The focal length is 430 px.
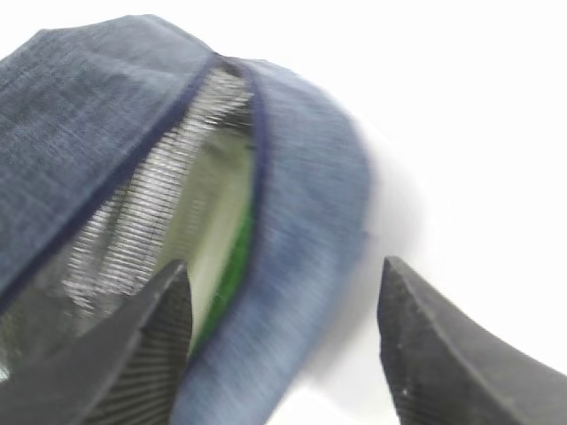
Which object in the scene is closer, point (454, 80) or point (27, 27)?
point (454, 80)

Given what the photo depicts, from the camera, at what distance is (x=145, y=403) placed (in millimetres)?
84

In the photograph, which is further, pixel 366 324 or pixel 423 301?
pixel 366 324

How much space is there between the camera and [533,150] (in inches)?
6.79

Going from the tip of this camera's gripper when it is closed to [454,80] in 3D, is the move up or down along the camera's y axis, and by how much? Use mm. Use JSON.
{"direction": "up", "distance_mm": 82}

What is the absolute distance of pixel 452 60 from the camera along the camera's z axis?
0.213m

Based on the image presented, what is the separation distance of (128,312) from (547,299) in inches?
5.74

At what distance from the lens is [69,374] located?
0.068 metres

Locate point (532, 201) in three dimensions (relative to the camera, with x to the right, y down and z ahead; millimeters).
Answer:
(95, 2, 170)

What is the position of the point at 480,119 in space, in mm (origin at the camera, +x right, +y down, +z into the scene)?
(87, -35, 195)

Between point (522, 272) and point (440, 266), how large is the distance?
0.119 feet

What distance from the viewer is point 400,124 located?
0.236 metres

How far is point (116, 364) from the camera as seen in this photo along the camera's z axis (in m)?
0.071

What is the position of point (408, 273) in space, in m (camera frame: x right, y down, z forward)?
(0.030, 0.019, 0.106)

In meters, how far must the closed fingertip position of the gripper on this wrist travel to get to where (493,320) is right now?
0.103

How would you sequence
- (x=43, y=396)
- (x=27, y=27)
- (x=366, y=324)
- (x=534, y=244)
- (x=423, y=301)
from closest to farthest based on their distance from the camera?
(x=43, y=396) < (x=423, y=301) < (x=534, y=244) < (x=366, y=324) < (x=27, y=27)

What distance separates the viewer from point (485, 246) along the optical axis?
0.600ft

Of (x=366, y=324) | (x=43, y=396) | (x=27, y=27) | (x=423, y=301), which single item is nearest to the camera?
(x=43, y=396)

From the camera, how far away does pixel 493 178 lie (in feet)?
0.607

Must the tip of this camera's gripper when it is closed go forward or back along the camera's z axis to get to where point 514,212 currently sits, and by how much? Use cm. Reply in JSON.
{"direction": "forward", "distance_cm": 5.4}

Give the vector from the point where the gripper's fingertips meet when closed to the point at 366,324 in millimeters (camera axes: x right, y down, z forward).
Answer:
(43, 42, 107)

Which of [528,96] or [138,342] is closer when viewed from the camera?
[138,342]

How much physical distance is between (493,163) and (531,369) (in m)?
0.134

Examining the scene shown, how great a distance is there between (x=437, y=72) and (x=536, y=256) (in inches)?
4.05

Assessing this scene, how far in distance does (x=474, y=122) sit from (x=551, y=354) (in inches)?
3.92

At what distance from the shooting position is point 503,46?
0.190 meters

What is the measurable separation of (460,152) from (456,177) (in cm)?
1.2
